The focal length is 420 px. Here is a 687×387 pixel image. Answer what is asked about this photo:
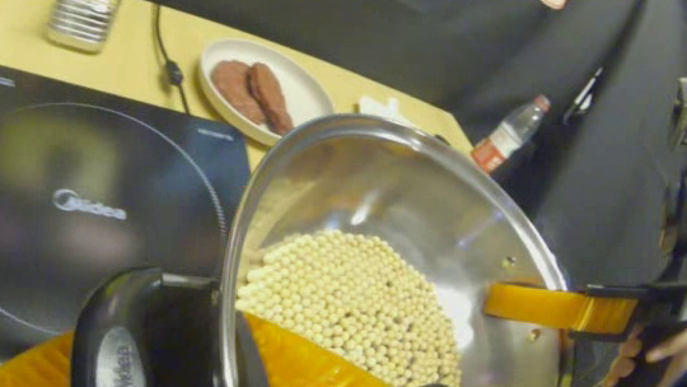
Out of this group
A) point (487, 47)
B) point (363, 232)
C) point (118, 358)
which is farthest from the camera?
point (487, 47)

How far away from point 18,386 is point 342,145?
198mm

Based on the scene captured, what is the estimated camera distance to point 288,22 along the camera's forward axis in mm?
466

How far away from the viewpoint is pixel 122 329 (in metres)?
0.09

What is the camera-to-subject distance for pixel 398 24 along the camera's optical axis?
1.754ft

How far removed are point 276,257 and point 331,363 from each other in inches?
4.30

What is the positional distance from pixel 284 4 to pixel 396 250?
0.35m

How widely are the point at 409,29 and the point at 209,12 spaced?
0.29m

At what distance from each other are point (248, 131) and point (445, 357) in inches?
9.34

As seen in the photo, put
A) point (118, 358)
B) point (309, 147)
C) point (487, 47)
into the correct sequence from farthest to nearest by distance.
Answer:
point (487, 47) → point (309, 147) → point (118, 358)

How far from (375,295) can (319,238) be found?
0.185ft

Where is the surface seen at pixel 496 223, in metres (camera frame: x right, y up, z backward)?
(0.124, -0.031, -0.308)

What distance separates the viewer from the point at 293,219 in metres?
0.24

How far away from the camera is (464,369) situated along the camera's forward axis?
258 mm

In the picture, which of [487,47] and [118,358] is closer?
[118,358]

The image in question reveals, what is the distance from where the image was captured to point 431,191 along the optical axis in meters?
0.29

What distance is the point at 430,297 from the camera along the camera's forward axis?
288 millimetres

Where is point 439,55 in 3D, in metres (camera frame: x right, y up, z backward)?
(0.168, 0.232, -0.610)

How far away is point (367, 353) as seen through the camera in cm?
21.8

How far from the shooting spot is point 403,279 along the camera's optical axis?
281mm

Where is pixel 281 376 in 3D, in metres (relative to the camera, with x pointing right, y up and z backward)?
(-0.012, -0.061, -0.109)
